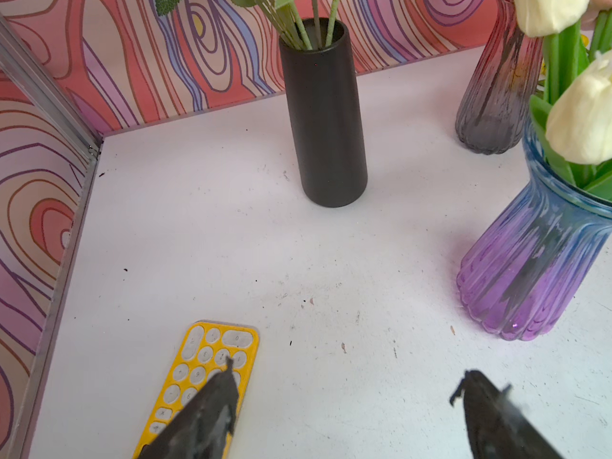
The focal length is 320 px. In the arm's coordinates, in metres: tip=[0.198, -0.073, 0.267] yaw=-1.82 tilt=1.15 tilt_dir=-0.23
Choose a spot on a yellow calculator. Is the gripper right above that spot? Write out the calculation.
Yellow calculator: pixel (214, 341)
Spot straight below the gripper: (356, 456)
Offset right in the picture ≈ -0.157 m
Offset up in the picture ≈ 0.098 m
Picture right, in the arm's axes = (cos(yaw), sin(yaw)) = (cos(-1.82), sin(-1.82)) = (-0.247, -0.969)
Picture up, in the arm's axes = (-sin(yaw), cos(yaw)) = (0.969, -0.247)
Move = offset right × picture right + offset up × picture up = -0.157 × (-0.247, -0.969) + 0.098 × (0.969, -0.247) = (0.134, 0.128) m
New position = tip + move = (0.198, -0.073) + (0.134, 0.128) = (0.332, 0.055) m
Distance to move = √(0.134² + 0.128²) = 0.185 m
Lined up (within 0.02 m)? 0.185 ≥ 0.02, so no
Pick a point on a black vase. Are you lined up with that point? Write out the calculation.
Black vase: pixel (319, 72)
Spot straight below the gripper: (356, 456)
Offset right in the picture ≈ -0.027 m
Offset up in the picture ≈ 0.274 m
Picture right, in the arm's axes = (cos(yaw), sin(yaw)) = (cos(-1.82), sin(-1.82)) = (-0.247, -0.969)
Picture up, in the arm's axes = (-sin(yaw), cos(yaw)) = (0.969, -0.247)
Move = offset right × picture right + offset up × picture up = -0.027 × (-0.247, -0.969) + 0.274 × (0.969, -0.247) = (0.272, -0.042) m
New position = tip + move = (0.198, -0.073) + (0.272, -0.042) = (0.470, -0.115) m
Distance to move = √(0.272² + (-0.042)²) = 0.275 m
Lined up (within 0.02 m)? 0.275 ≥ 0.02, so no
